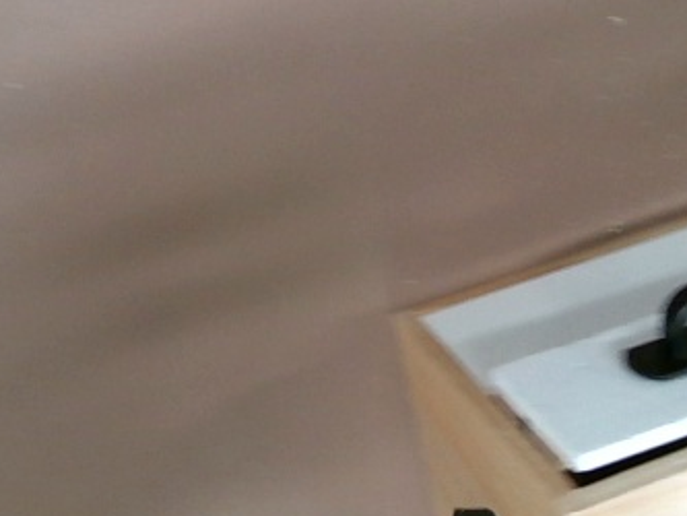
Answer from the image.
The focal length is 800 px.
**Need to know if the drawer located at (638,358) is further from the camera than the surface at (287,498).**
No

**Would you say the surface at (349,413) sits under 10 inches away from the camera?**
No

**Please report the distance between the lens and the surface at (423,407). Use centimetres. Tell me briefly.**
Measured from the camera, the surface at (423,407) is 52.8 centimetres away.

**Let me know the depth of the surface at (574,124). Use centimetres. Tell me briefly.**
The surface at (574,124) has a depth from the camera of 51.8 centimetres.

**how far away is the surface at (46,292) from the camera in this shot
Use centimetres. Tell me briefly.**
In camera coordinates, the surface at (46,292) has a depth of 45.0 centimetres.

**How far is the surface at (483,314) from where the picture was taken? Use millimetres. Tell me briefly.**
The camera sees the surface at (483,314) at a depth of 513 millimetres.

